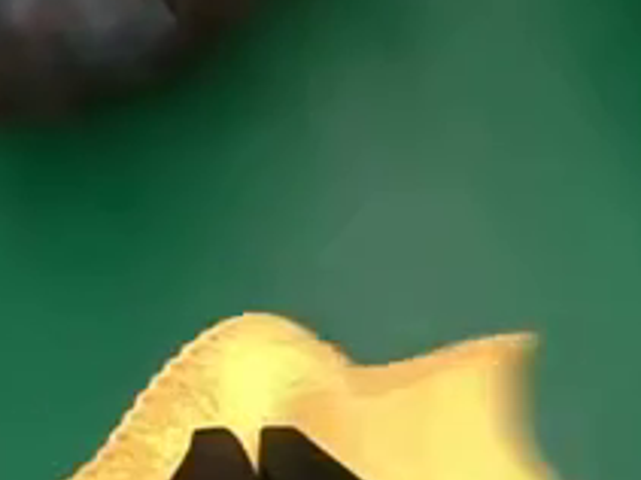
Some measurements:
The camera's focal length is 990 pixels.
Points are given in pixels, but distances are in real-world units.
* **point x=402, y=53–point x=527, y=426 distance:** 5.1in
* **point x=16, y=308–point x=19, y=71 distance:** 3.6in
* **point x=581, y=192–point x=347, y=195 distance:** 2.7in
